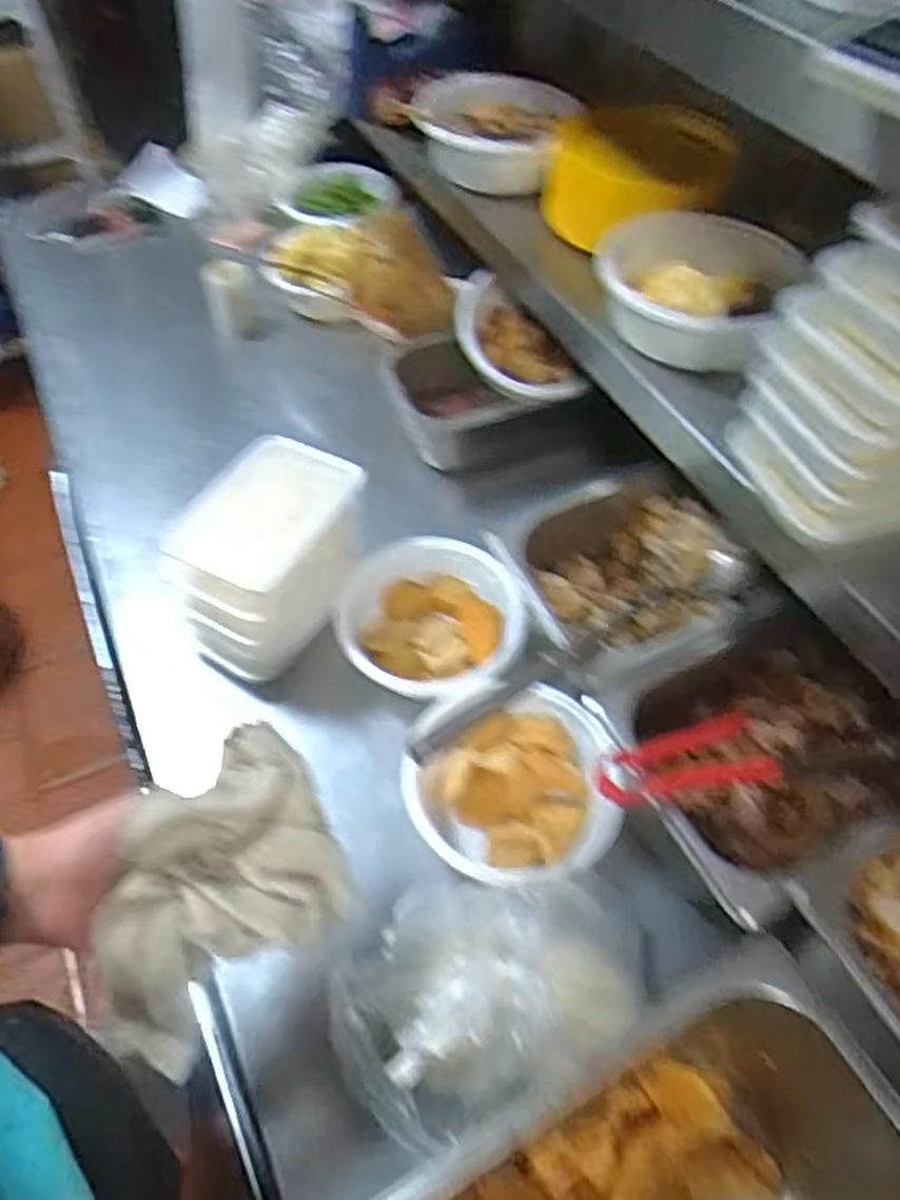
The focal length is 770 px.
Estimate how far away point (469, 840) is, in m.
0.606
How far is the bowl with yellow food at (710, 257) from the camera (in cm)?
66.2
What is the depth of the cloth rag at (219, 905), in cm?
46.2
